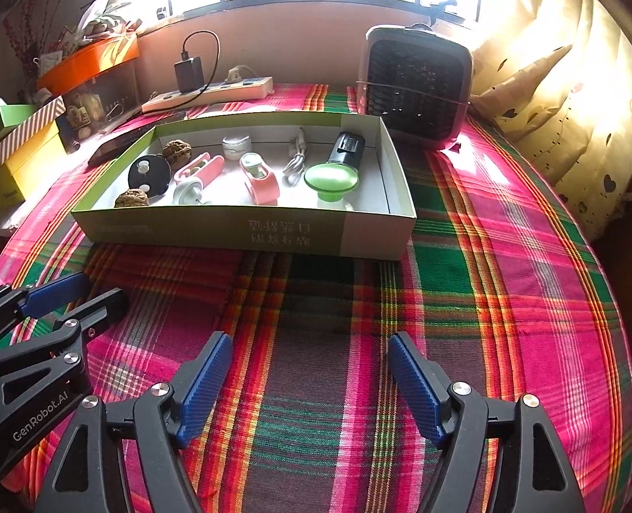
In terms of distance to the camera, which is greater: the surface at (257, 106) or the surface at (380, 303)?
The surface at (257, 106)
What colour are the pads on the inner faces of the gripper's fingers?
The pads are blue.
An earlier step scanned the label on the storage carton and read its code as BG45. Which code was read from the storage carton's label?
BG45
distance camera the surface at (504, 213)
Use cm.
Around 19.5 cm
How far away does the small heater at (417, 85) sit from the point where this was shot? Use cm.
Around 20.1 cm
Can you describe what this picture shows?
Dark gripper fingers reach over a table with a bright plaid cloth, where a shallow open box holds several small items in front of a sunlit window and a patterned curtain.
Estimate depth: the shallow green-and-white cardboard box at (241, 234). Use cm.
Around 14.1 cm
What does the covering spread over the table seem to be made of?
It seems to be made of woven fabric.
